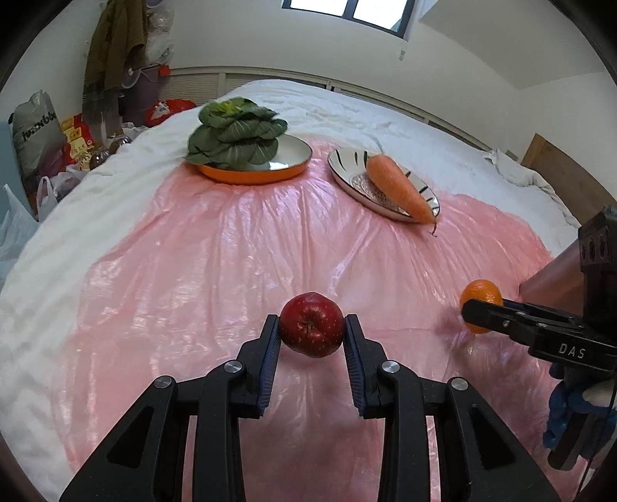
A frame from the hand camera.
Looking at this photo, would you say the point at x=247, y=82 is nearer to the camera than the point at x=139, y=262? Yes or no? no
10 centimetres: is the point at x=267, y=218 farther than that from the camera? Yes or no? yes
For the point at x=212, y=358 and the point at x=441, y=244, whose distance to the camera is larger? point at x=441, y=244
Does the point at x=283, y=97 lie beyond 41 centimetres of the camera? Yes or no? yes
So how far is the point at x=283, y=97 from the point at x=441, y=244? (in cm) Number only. 69.1
